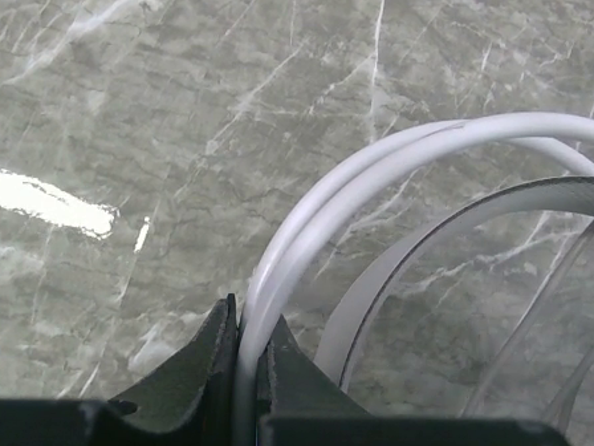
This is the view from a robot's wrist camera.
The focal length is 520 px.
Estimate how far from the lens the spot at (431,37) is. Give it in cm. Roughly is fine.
Approx. 28 centimeters
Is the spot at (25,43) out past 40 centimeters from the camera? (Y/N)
N
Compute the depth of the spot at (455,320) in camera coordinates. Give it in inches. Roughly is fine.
Approx. 11 inches
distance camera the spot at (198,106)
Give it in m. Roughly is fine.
Approx. 0.24 meters
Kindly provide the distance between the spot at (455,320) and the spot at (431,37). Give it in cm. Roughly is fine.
Approx. 15 centimeters
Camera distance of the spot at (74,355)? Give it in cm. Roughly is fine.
Approx. 21 centimeters
